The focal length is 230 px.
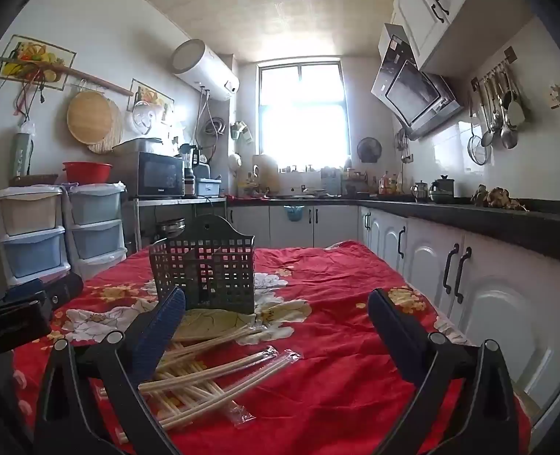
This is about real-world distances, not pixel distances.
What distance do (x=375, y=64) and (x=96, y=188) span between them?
3239mm

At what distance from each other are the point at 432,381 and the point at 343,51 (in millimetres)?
3277

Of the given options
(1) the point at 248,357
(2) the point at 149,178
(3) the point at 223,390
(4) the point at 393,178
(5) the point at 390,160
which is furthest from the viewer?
(5) the point at 390,160

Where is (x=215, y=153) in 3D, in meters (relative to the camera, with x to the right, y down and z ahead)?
(-0.733, -0.834, 2.378)

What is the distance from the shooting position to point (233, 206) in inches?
85.63

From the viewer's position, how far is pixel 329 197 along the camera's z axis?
2.214m

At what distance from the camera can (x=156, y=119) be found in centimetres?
146.5

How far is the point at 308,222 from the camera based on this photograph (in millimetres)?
2054

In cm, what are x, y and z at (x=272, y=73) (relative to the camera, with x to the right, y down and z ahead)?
(-9.7, -215.9, 261.4)

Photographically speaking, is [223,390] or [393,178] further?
[393,178]

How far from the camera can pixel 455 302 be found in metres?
0.385

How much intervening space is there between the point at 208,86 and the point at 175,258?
87.03 inches

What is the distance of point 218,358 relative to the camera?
23.1cm

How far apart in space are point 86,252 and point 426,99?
7.008 ft

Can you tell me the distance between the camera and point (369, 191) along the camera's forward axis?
232.3 cm

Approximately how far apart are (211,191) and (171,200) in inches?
26.82

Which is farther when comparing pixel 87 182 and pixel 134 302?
pixel 87 182

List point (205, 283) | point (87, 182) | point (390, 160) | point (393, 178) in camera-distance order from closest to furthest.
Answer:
1. point (205, 283)
2. point (87, 182)
3. point (393, 178)
4. point (390, 160)

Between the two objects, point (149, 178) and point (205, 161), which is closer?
point (149, 178)

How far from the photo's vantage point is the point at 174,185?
4.397 feet

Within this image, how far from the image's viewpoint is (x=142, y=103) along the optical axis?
4.335 feet

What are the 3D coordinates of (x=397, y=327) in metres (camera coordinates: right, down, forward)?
(0.047, 0.040, 0.075)

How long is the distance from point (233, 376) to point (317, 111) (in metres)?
2.902
